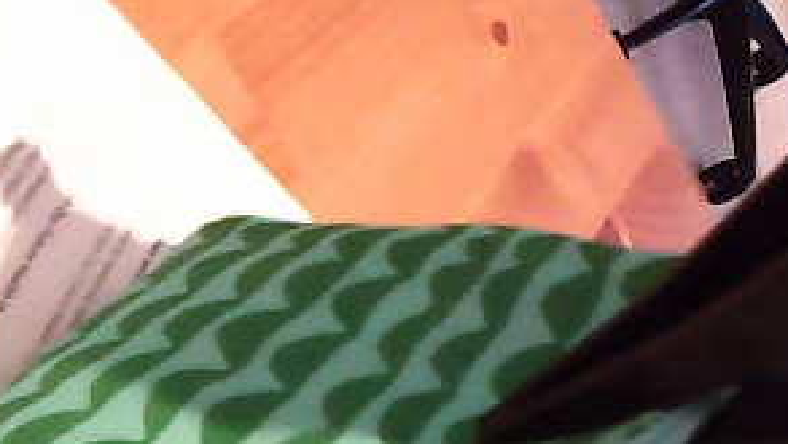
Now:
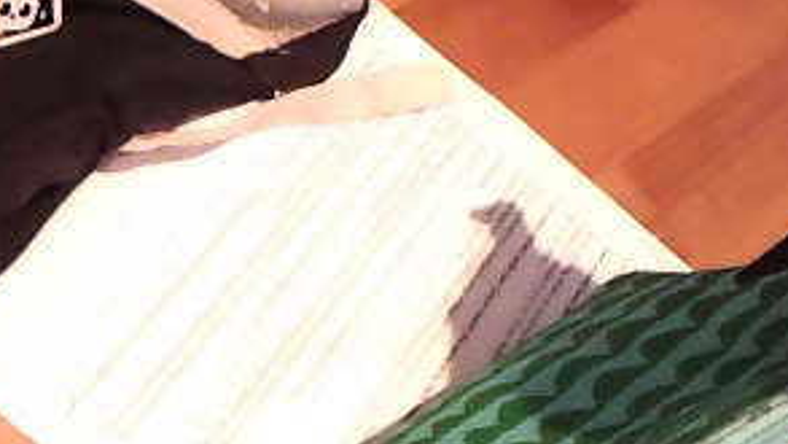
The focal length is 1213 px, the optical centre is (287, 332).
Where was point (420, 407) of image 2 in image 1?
out of view
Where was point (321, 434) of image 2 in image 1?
out of view
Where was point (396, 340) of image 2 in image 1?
out of view
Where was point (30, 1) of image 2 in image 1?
out of view
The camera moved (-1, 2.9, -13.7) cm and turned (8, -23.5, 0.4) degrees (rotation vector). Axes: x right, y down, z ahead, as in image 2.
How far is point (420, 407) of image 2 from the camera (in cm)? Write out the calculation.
Match in image 1: out of view, so can't triangulate
Depth by eye ≈ 38.9 cm
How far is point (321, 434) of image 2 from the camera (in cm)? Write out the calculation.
Match in image 1: out of view, so can't triangulate
Depth by eye ≈ 37.9 cm
